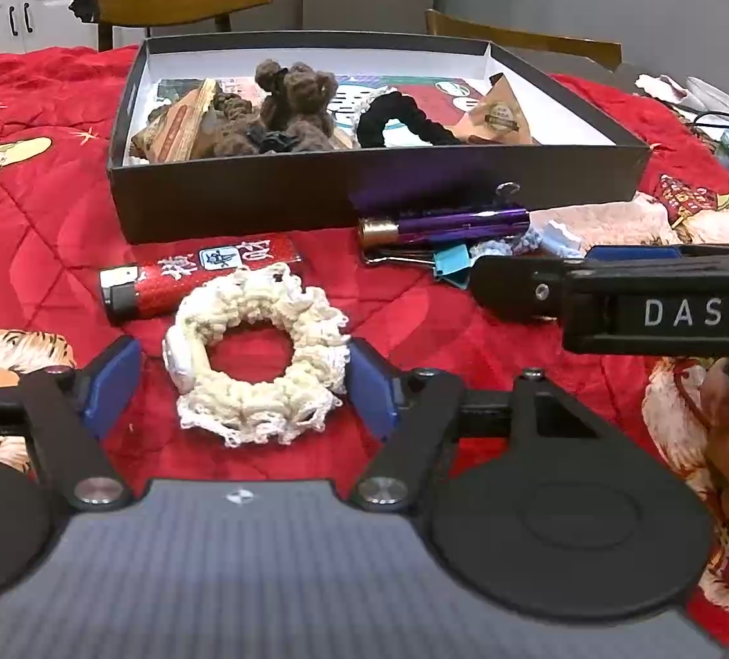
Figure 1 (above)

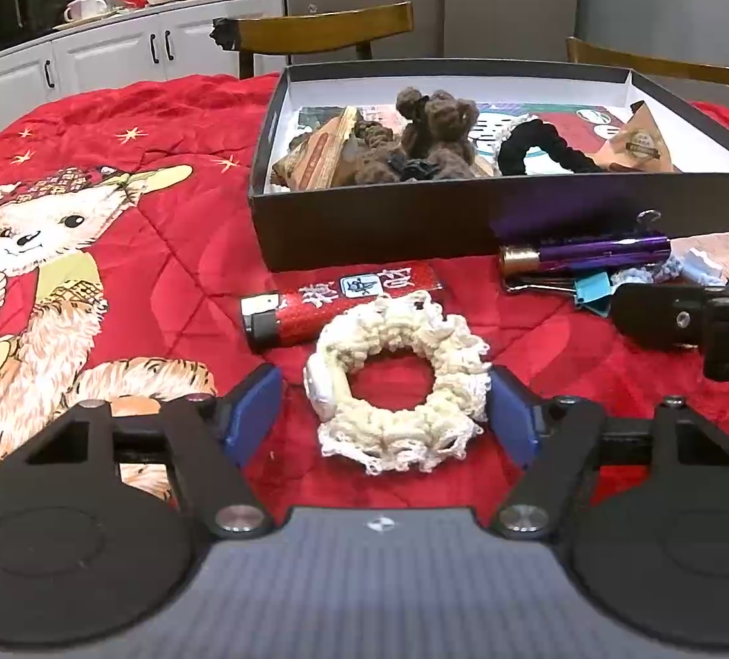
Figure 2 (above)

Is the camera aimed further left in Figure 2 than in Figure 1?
Yes
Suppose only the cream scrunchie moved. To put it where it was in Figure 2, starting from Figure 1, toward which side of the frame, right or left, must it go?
Right
